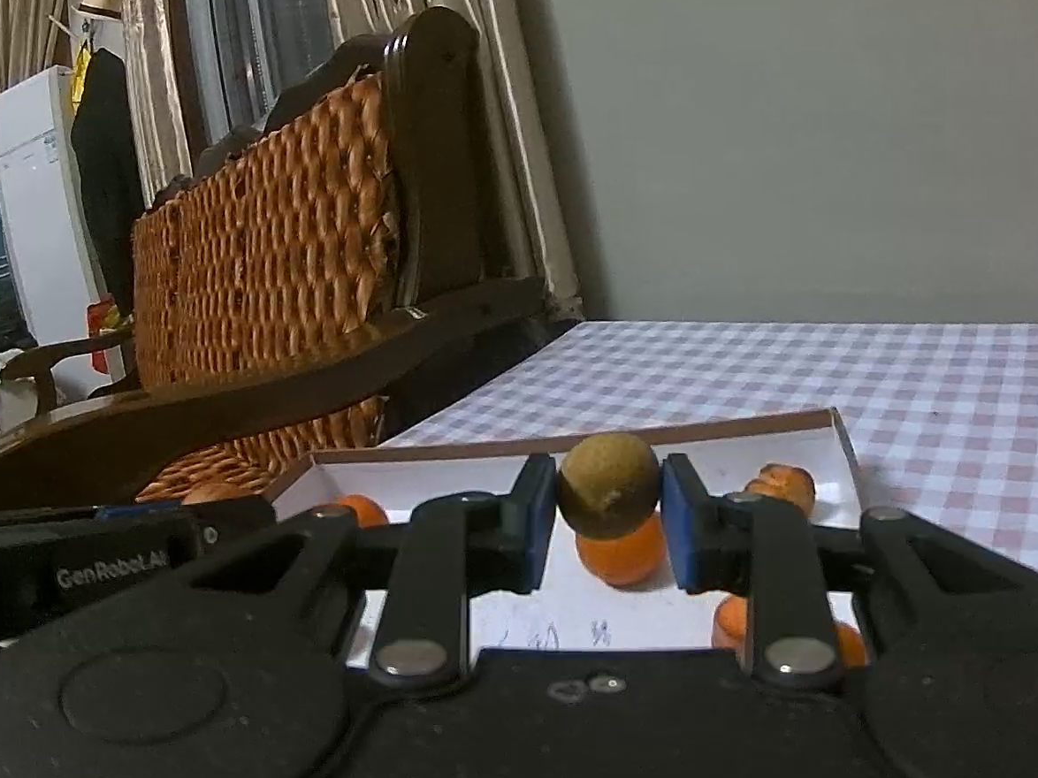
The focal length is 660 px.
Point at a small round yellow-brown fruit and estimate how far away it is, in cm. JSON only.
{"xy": [606, 496], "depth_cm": 12.9}
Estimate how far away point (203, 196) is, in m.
1.109
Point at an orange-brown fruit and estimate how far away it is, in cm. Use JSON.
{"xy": [626, 560], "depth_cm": 27.1}
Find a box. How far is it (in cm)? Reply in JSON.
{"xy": [572, 612], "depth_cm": 27.2}
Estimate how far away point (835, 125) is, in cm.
55.8
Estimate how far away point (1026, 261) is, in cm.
48.1
